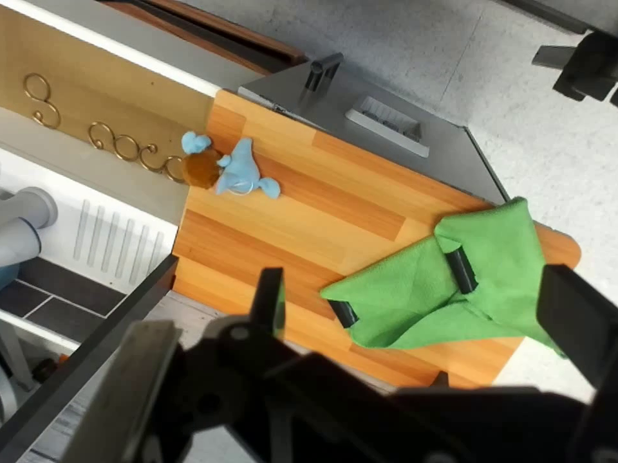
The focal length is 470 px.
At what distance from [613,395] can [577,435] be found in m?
0.02

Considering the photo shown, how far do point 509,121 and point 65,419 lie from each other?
3.252 feet

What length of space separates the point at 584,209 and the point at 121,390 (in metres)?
1.18

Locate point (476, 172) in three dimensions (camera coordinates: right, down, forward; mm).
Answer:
(201, -71, 556)

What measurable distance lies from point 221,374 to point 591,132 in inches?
44.09

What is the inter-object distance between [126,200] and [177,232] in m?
0.07

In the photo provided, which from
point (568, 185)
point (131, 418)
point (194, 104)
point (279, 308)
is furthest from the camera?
point (568, 185)

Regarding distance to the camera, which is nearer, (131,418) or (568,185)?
(131,418)

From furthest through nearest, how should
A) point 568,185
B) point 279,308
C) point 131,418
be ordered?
point 568,185, point 279,308, point 131,418

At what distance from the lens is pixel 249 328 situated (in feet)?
0.38

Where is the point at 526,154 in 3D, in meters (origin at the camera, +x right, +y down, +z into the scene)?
(0.499, -0.178, 1.056)

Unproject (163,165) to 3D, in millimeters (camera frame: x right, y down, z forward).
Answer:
(-186, -85, 621)

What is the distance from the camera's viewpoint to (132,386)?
3.78 inches

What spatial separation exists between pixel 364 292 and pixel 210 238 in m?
0.18

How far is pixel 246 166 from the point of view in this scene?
1.561 ft

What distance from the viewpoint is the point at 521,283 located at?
1.511 ft

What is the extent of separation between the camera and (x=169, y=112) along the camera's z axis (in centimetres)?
58.7

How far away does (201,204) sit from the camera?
53.2cm

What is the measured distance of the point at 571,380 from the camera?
1.16 m

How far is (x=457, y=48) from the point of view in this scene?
1.00m

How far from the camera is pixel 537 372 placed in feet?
3.83

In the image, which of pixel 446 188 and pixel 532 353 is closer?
pixel 446 188

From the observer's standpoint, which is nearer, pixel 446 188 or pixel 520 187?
pixel 446 188
